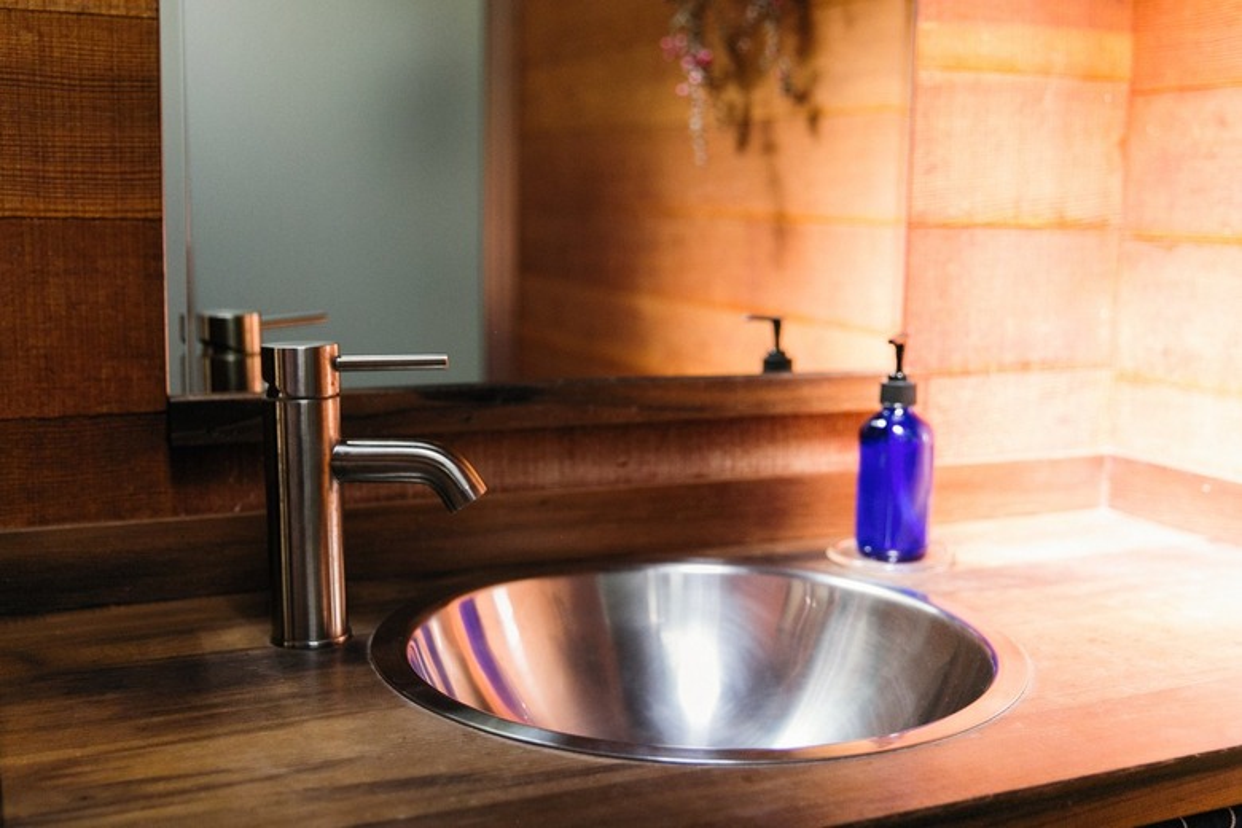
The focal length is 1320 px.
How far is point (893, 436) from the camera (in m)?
1.383
